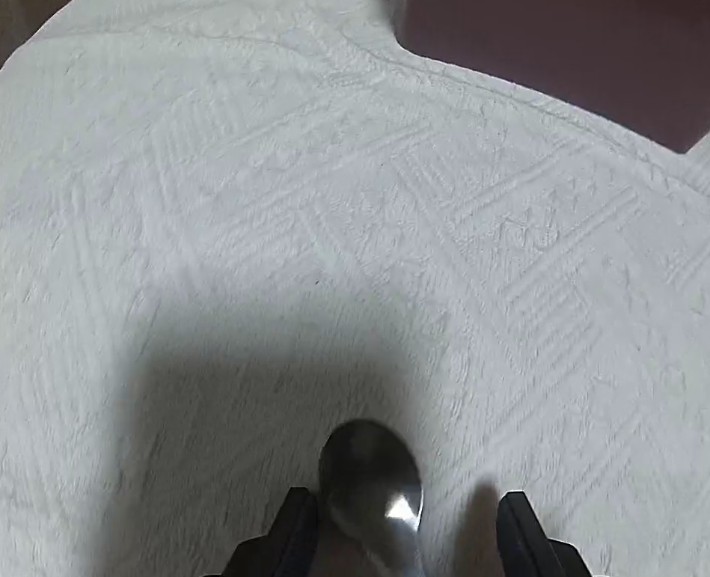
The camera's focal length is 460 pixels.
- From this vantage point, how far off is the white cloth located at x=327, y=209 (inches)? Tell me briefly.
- Around 6.3 inches.
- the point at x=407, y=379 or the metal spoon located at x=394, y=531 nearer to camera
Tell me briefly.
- the metal spoon located at x=394, y=531
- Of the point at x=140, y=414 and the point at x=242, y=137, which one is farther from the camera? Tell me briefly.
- The point at x=242, y=137 is the farther one.
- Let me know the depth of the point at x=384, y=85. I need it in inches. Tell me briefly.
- Approximately 7.7 inches.
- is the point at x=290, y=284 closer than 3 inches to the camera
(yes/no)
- No.
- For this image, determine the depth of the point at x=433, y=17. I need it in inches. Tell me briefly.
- The point at x=433, y=17 sits about 7.5 inches away.
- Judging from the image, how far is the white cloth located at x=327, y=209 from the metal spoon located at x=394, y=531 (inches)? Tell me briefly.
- Somewhere around 4.2 inches.
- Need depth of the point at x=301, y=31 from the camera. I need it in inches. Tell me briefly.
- It's roughly 8.3 inches from the lens.
